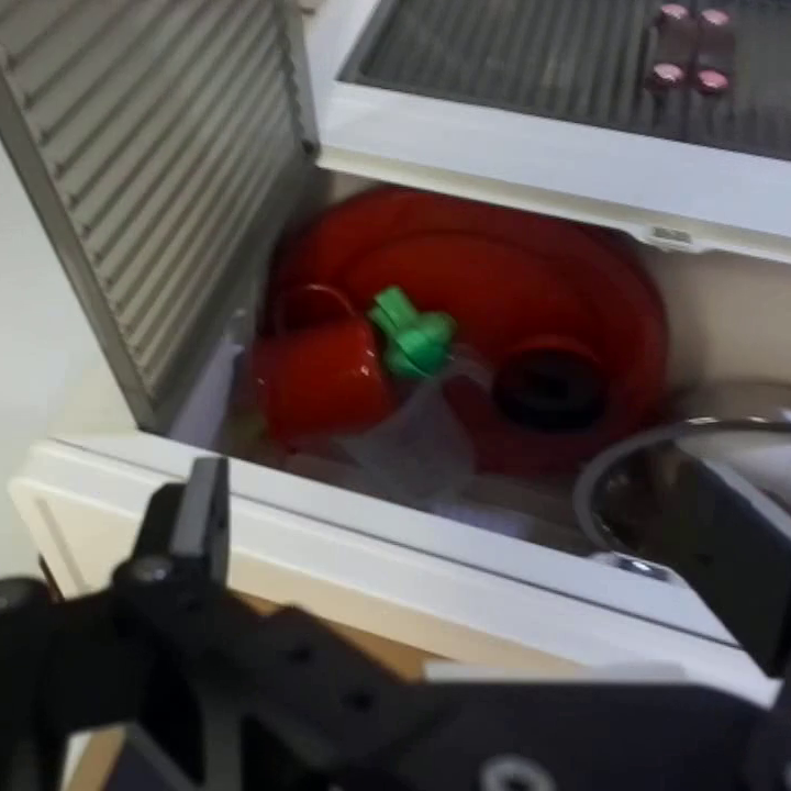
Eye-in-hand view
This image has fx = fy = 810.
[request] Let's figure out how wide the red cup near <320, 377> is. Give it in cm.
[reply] 8.6
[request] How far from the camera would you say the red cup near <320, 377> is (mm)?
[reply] 530
